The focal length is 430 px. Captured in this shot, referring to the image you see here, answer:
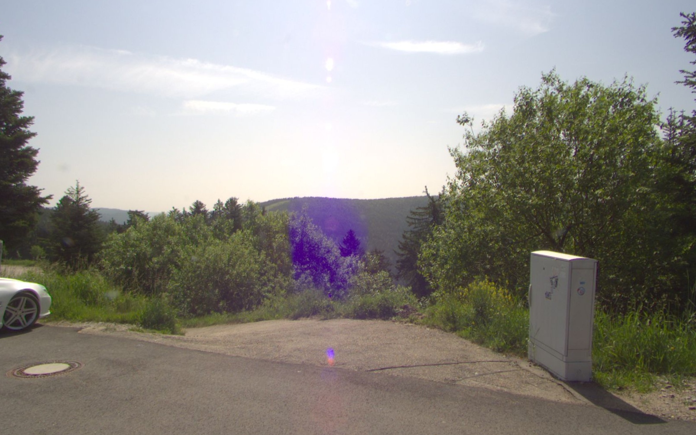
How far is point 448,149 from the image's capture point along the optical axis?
1375cm

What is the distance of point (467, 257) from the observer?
1233cm

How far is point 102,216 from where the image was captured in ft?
92.6

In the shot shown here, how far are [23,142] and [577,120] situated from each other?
19670mm

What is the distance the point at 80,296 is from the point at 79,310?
1.04 feet

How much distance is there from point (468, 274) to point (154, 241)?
693 inches

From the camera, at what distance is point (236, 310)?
51.6 feet

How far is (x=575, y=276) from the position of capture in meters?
4.69

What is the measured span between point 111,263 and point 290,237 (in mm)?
11800

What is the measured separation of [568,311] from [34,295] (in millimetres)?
7995

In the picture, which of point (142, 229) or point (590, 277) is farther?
point (142, 229)

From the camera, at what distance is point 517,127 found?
34.4 feet

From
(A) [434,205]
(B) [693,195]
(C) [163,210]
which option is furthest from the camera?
(A) [434,205]

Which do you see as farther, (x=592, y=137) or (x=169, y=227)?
(x=169, y=227)

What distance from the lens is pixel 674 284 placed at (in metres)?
12.8

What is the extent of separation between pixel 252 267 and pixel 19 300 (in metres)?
8.39

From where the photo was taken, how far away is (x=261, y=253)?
17.9 m

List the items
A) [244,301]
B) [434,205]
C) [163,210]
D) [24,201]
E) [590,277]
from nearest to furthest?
1. [590,277]
2. [244,301]
3. [24,201]
4. [163,210]
5. [434,205]

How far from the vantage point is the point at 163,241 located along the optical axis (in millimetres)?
23578

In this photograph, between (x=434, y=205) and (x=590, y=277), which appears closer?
(x=590, y=277)

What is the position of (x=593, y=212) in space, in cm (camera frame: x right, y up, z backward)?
(562, 11, -1012)

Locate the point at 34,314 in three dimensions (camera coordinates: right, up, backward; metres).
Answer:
(-5.32, -1.58, -6.89)

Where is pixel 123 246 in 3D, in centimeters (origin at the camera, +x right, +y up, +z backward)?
(-1232, -154, -2265)
